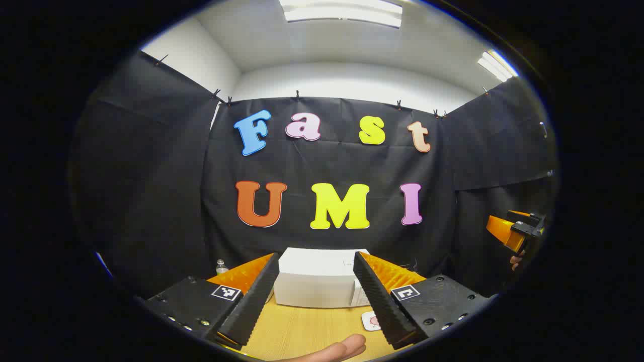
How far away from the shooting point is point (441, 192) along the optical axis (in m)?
0.85

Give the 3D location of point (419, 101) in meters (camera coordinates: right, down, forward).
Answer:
(0.869, -0.807, 1.030)

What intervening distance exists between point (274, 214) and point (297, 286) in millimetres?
490

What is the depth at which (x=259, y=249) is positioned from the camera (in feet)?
2.64

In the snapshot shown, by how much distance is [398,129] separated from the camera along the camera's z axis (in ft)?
3.12

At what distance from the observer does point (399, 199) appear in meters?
0.85

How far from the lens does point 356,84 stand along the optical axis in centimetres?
102.7

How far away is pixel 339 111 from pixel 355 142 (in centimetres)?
26.6

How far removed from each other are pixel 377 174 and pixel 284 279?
2.569 feet

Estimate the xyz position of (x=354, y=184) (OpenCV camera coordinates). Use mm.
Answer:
(198, 9, 897)

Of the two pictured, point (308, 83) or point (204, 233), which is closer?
point (204, 233)

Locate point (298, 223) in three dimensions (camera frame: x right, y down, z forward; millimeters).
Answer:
(-117, 249, 848)

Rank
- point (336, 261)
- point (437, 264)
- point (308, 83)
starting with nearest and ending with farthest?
point (336, 261), point (437, 264), point (308, 83)

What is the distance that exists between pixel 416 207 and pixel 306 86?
122.2 cm

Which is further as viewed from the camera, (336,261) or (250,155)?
(250,155)

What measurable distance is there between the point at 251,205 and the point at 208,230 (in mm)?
361

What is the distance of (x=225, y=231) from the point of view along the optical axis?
79.4 centimetres

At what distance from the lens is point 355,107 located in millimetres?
977

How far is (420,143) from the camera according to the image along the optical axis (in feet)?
3.01

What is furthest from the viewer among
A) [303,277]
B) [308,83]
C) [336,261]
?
[308,83]

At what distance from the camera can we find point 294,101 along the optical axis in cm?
96.8

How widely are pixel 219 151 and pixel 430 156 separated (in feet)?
4.58
